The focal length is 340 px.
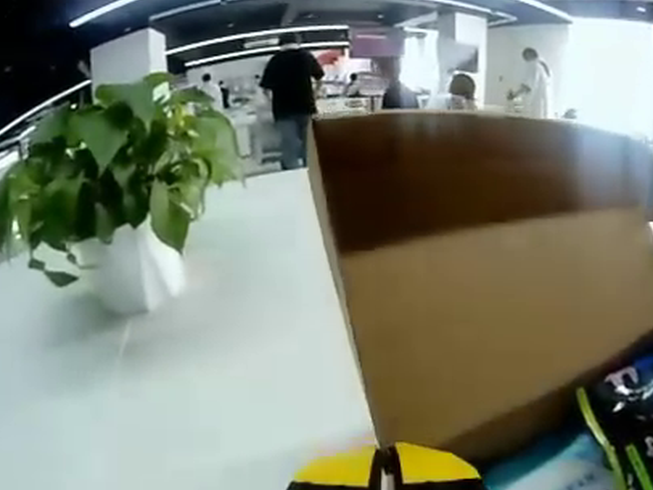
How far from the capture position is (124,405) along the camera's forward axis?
0.899 ft

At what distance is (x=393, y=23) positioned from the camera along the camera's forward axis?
5.376m

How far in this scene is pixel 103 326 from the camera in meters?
0.398

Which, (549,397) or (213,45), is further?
(213,45)

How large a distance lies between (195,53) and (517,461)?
6.900 m

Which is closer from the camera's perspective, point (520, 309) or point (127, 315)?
point (520, 309)

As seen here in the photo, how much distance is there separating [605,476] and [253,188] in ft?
2.833

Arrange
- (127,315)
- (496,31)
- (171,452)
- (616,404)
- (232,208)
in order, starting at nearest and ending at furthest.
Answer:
1. (616,404)
2. (171,452)
3. (127,315)
4. (232,208)
5. (496,31)

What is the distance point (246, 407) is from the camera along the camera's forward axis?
10.47 inches

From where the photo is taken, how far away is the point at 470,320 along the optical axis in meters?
0.168

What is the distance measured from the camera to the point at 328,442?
227 millimetres

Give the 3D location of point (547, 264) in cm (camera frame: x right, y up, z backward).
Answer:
(14.0, -0.8, -18.5)

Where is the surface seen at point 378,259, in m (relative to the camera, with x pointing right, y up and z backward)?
(0.028, -0.008, -0.182)

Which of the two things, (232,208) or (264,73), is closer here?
(232,208)

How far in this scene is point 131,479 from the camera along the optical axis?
20.1cm

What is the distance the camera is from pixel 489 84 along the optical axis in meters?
5.028

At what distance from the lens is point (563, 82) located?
3859 millimetres

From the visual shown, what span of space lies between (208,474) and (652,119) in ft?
17.334

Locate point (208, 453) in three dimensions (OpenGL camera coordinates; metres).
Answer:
(-0.104, -0.161, -0.225)

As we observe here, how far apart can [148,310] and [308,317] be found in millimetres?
231

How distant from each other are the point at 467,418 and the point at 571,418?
116 mm

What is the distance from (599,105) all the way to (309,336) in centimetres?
533.2

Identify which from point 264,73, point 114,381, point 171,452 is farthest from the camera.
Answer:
point 264,73
